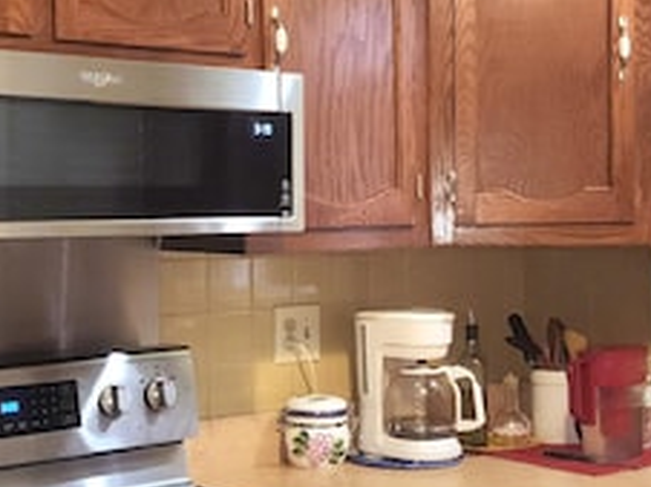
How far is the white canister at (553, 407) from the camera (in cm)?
251.6
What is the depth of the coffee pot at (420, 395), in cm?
237.9
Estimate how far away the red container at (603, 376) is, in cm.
238.4
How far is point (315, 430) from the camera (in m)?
2.32
